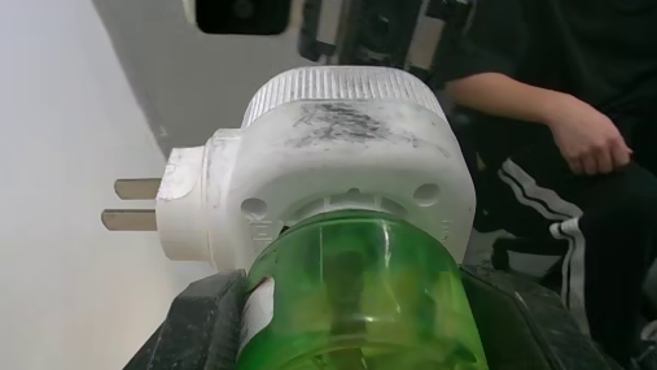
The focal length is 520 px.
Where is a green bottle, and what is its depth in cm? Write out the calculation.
Position in the image: (360, 368)
Edges: (243, 321), (483, 356)
Apparent size = sqrt((483 - 243)**2 + (356 - 321)**2) = 243 px
Actual size ~ 3.7 cm
Distance from the camera = focal length * actual size / apparent size = 520 * 3.7 / 243 = 7.9 cm
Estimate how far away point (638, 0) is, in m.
0.898
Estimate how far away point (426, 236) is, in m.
0.086
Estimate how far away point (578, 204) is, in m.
0.874
